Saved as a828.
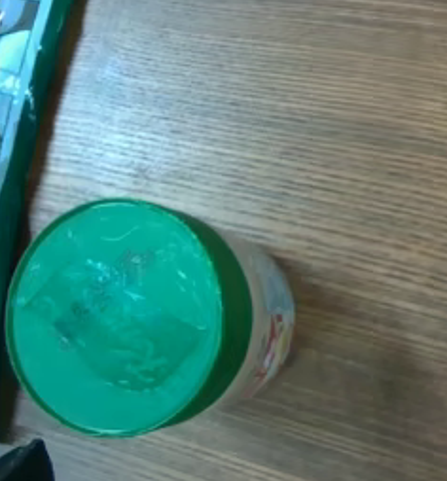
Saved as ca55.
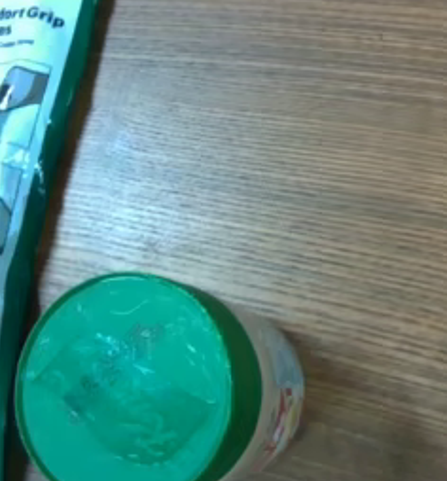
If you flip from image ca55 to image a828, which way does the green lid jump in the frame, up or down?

up

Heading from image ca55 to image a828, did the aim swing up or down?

down

